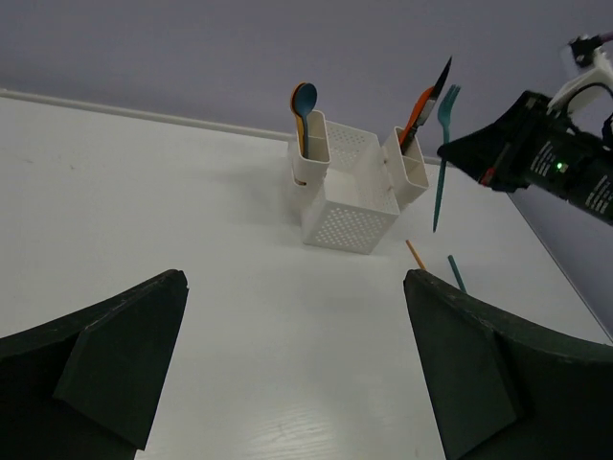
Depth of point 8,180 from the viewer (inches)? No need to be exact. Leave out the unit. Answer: 19
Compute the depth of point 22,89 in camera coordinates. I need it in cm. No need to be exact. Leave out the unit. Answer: 58
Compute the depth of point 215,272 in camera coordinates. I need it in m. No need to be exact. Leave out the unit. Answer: 0.49
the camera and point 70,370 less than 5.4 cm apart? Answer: no
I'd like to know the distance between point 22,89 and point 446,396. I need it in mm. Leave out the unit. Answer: 734
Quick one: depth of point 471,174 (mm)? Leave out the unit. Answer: 413
